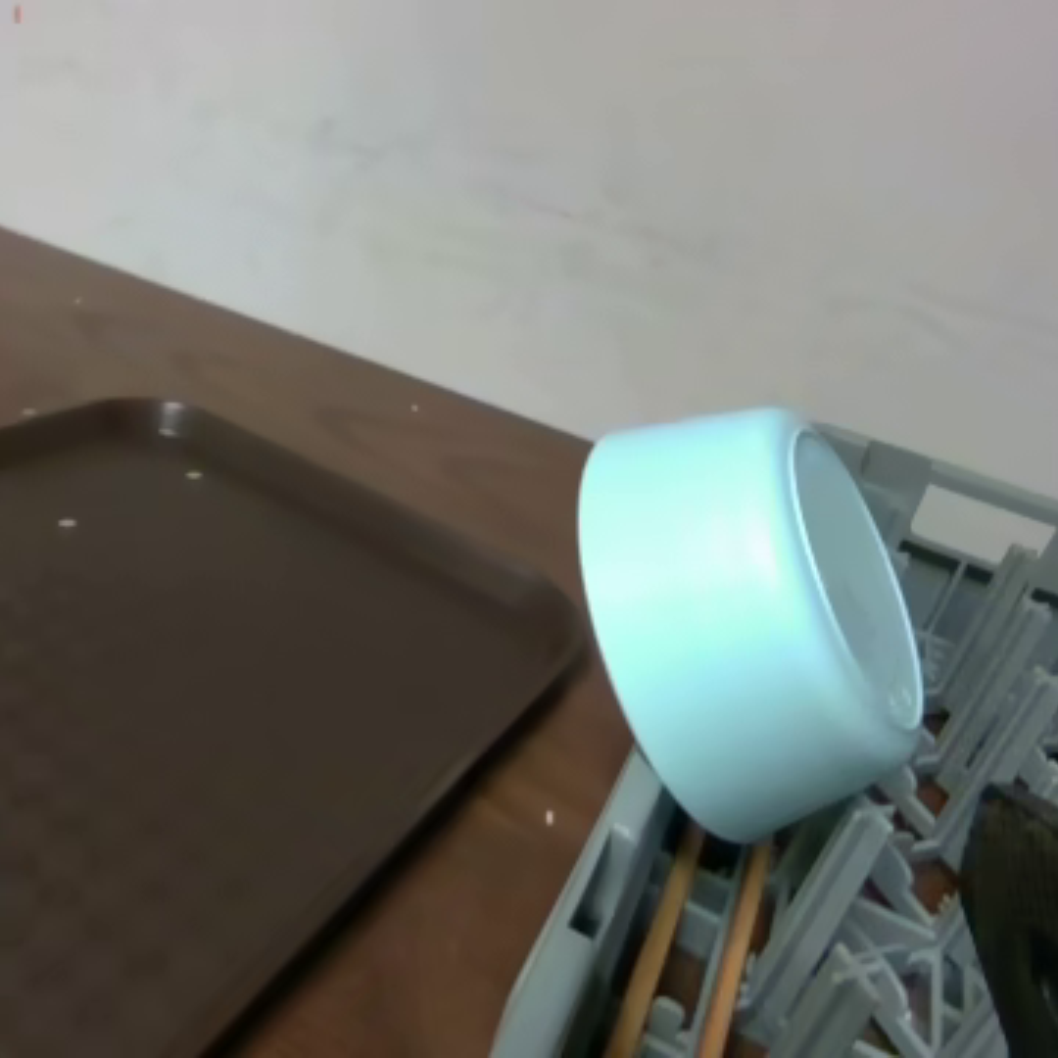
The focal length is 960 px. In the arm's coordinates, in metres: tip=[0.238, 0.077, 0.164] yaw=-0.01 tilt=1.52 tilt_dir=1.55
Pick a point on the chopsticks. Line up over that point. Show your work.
Chopsticks: at (733, 947)
Where the gripper would land: below the picture
Offset right in the picture ~ 0.103 m
Offset up in the picture ~ 0.125 m
Picture right, in the arm's axes = (cos(yaw), sin(yaw)) = (cos(-0.01), sin(-0.01)) = (1.000, -0.010)
Picture up, in the arm's axes = (-sin(yaw), cos(yaw)) = (0.010, 1.000)
Move = offset right * picture right + offset up * picture up = 0.103 * (1.000, -0.010) + 0.125 * (0.010, 1.000) = (0.104, 0.124) m
Goal = tip + move = (0.238, 0.077) + (0.104, 0.124) = (0.342, 0.201) m
Length of the move = sqrt(0.104**2 + 0.124**2) = 0.162 m
Lined up before moving (within 0.02 m)? 0.162 >= 0.02, so no
